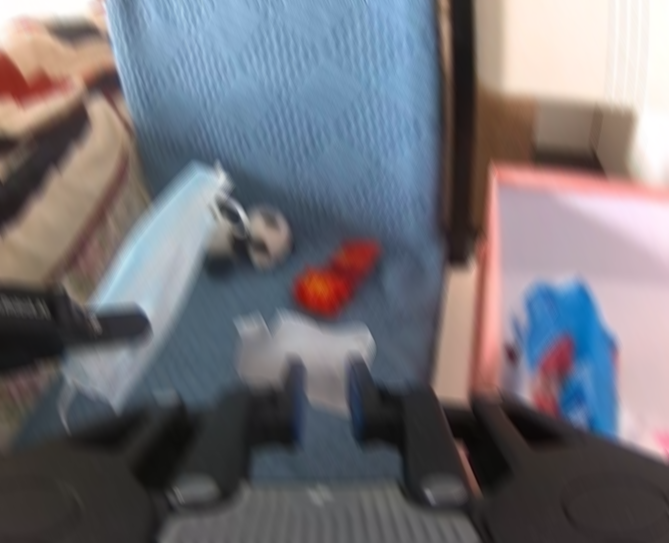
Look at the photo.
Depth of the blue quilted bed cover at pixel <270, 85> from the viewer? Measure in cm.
approximately 36 centimetres

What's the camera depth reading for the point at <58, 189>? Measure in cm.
approximately 36 centimetres

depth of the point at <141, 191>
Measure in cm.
approximately 47 centimetres

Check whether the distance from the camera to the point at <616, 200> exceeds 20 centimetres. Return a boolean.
true

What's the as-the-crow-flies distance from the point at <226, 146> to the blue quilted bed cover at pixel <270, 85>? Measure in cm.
approximately 9 centimetres

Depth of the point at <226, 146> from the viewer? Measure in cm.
approximately 41 centimetres

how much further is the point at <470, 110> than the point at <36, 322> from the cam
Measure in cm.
approximately 17 centimetres

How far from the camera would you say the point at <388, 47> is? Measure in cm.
approximately 31 centimetres

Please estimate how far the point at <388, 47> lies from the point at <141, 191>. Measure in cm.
approximately 33 centimetres

